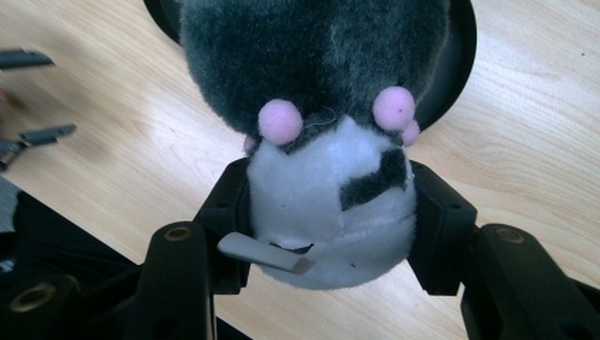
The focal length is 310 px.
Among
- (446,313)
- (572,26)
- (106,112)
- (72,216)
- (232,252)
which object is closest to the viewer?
(232,252)

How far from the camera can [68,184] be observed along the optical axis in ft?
1.11

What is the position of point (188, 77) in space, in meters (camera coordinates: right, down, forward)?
(-0.107, -0.091, 0.298)

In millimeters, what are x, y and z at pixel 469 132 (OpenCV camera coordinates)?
(148, -33, 266)

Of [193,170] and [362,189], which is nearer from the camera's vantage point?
[362,189]

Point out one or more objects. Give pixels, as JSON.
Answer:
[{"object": "grey plush toy", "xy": [319, 64]}]

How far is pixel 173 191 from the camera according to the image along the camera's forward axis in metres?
0.32

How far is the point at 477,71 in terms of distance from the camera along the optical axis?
25.8 cm

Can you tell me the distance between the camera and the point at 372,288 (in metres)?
0.30

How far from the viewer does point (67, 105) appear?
0.32m

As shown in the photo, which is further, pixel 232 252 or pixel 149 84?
pixel 149 84

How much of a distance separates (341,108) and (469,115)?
238 mm

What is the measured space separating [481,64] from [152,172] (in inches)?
12.84

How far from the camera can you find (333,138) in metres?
0.07

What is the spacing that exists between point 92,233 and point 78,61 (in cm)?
18.4

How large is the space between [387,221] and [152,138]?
29.5 centimetres

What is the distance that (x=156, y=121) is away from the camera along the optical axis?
12.21 inches

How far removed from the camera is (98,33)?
12.04 inches
